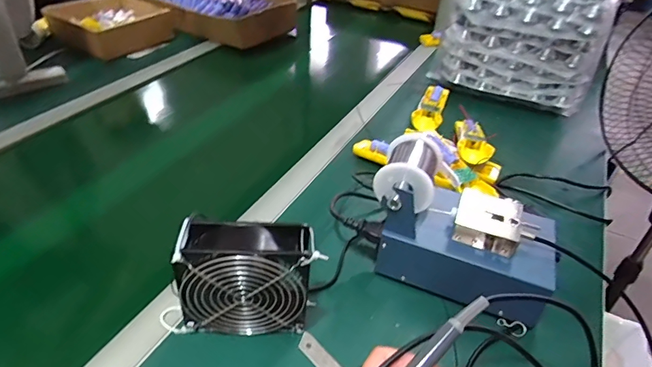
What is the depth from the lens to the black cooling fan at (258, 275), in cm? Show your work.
Edge pixels: (170, 260), (327, 260)
Actual size across the line of sight ≈ 15.4 cm
Size in the image = 327 − 170 = 157 px
Focal length ≈ 430 px
Depth = focal length × actual size / size in the image = 430 × 15.4 / 157 = 42.2 cm
